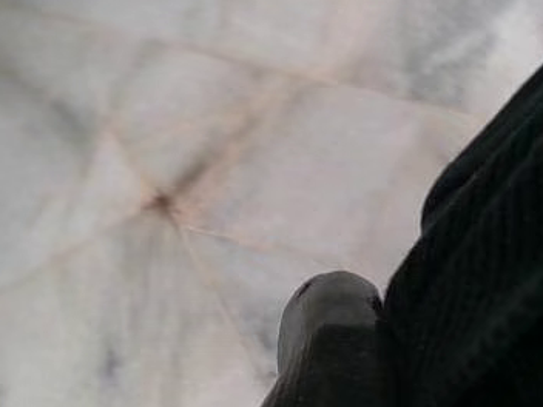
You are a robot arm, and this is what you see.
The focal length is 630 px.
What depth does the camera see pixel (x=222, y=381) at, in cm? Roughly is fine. About 71 cm.
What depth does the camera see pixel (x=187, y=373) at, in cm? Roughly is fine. About 72 cm.
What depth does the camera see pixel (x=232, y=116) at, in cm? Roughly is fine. About 83 cm.
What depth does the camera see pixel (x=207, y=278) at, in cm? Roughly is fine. About 76 cm.
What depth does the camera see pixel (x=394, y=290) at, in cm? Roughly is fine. About 7 cm.
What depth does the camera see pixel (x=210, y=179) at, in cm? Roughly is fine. About 81 cm.
